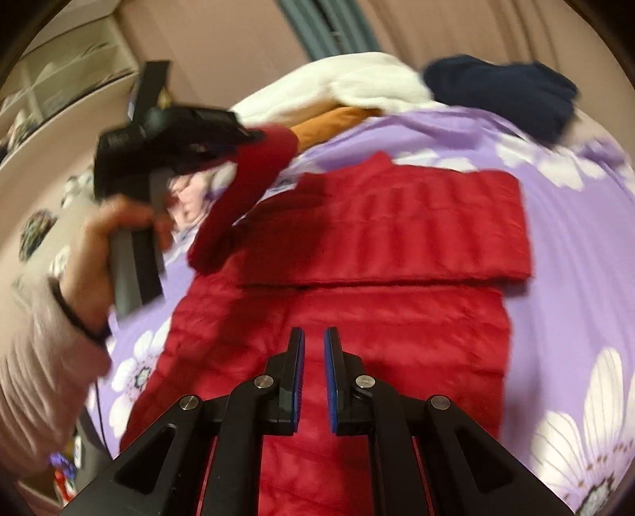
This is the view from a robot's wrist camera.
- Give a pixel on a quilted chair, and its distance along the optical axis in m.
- I don't see a quilted chair.
